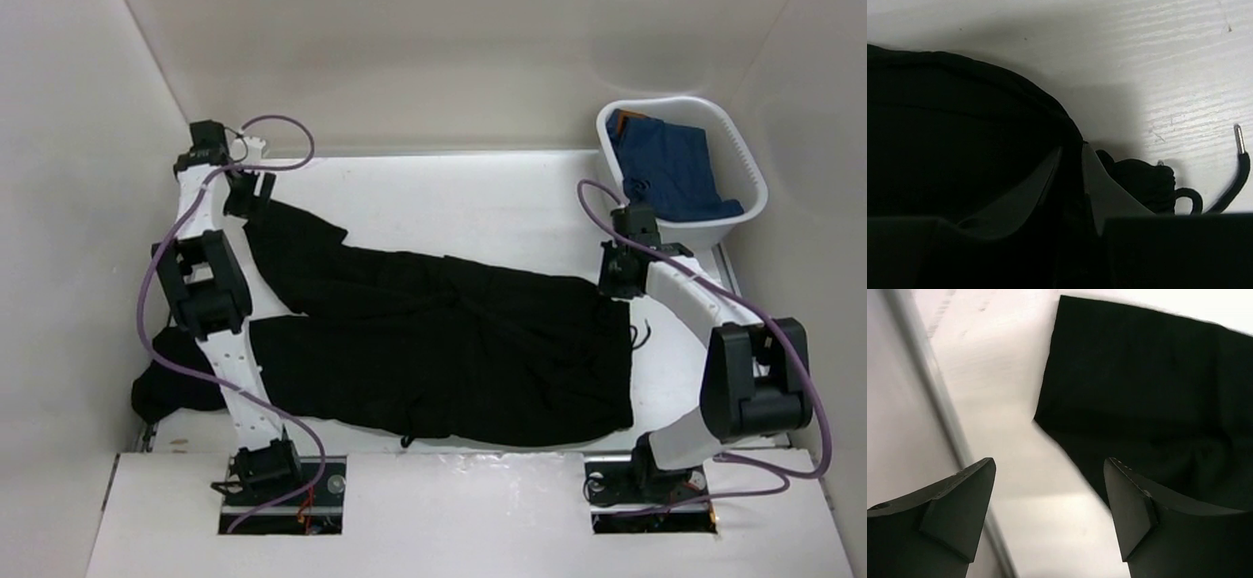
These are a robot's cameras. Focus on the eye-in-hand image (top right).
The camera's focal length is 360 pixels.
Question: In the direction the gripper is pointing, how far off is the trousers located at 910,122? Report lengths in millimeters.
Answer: Roughly 35 millimeters.

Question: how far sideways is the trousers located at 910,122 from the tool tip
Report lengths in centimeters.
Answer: 8.7 centimeters to the left.

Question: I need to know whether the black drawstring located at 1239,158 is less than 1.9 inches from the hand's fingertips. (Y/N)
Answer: N.

